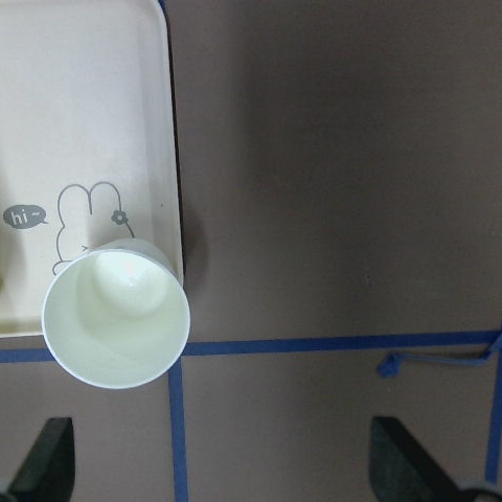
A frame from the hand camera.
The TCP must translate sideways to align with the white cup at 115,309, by 65 mm to the left.
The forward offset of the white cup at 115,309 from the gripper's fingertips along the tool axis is 177 mm.
